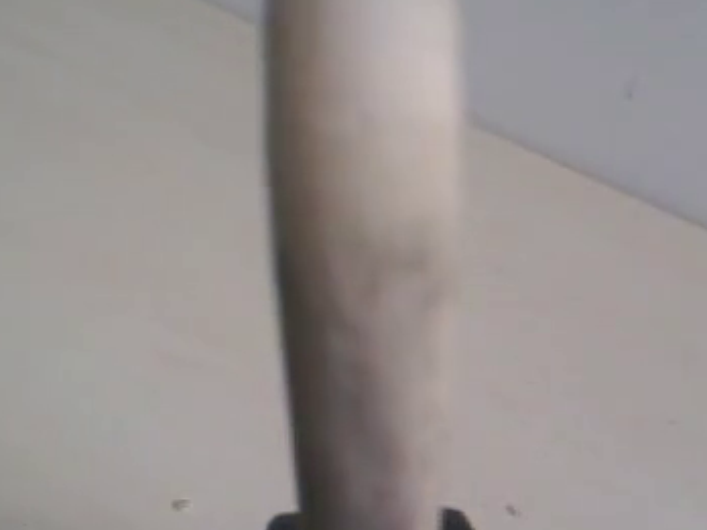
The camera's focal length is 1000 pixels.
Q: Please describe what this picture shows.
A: A long, rounded, pale object, blurred and close to the camera, extends vertically through the middle of the view in front of a plain beige surface and a pale grey area.
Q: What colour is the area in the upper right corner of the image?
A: The area in the upper right corner is pale grey.
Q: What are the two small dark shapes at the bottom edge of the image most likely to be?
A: The tips of the gripper
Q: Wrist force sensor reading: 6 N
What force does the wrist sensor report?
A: 6 N
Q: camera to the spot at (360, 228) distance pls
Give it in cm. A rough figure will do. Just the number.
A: 7
